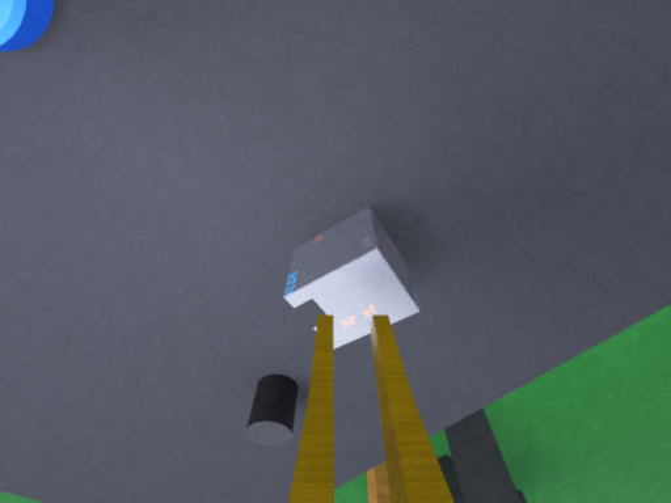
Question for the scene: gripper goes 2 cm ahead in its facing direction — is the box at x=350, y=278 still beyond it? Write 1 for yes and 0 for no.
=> 1
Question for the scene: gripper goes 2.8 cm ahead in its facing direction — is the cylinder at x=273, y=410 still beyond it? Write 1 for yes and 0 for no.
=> 1
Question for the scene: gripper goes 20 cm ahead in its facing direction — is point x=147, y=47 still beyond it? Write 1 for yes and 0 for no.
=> 0
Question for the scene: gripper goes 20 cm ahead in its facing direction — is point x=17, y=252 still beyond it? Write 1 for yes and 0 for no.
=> 0
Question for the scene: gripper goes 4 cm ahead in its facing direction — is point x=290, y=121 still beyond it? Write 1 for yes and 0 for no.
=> 1
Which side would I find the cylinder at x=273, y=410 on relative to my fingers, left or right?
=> left
